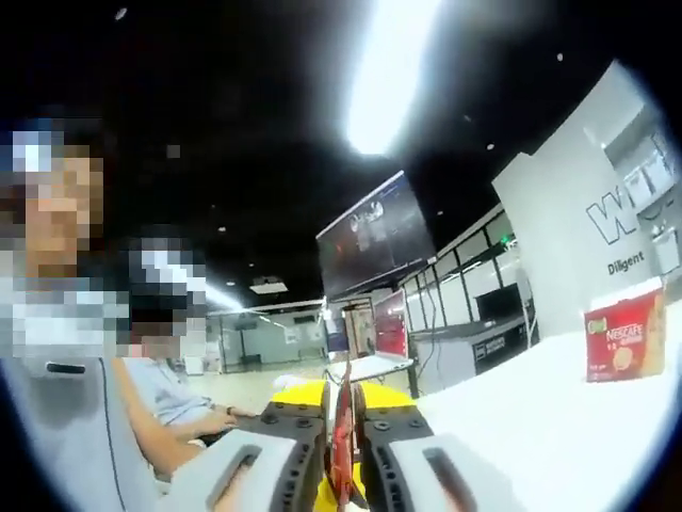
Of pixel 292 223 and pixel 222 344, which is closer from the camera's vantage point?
pixel 292 223

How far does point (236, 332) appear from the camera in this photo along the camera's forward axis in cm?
457.2

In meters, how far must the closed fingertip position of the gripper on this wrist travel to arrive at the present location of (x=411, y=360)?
0.642

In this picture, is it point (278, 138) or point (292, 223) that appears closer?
point (278, 138)

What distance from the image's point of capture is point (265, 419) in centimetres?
6.8

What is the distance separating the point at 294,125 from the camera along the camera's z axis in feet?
5.238

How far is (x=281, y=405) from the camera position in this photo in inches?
3.10

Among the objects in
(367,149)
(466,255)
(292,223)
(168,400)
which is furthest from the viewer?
(466,255)

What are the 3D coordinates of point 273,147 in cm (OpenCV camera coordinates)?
(-65.7, -121.2, 179.5)

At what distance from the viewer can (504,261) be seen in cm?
309.9

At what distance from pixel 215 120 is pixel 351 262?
172.4 cm

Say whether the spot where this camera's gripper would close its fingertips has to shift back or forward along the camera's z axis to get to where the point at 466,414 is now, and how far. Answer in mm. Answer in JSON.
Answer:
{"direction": "forward", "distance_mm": 282}

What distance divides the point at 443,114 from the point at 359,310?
15.092 feet

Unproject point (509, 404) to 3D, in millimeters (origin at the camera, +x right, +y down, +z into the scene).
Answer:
(396, 305, 359)

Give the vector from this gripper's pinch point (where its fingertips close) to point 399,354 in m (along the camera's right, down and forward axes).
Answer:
(0.180, 0.212, 0.595)

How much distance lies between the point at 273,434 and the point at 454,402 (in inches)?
25.31

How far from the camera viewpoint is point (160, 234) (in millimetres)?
2541

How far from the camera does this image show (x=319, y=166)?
2136 mm

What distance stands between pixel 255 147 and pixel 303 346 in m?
4.050

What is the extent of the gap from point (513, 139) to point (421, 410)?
9.219ft

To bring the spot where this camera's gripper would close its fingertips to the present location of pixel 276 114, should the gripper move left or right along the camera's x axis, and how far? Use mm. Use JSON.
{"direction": "left", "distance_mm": 563}

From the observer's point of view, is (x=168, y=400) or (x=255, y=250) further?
(x=255, y=250)

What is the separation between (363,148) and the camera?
195.6 centimetres

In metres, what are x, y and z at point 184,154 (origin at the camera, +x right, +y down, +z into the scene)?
(-1.536, -1.189, 1.538)

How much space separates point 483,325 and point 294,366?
12.366 feet

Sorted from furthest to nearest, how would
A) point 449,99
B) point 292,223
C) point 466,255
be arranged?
1. point 466,255
2. point 292,223
3. point 449,99

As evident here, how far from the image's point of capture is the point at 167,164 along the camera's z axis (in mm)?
1558
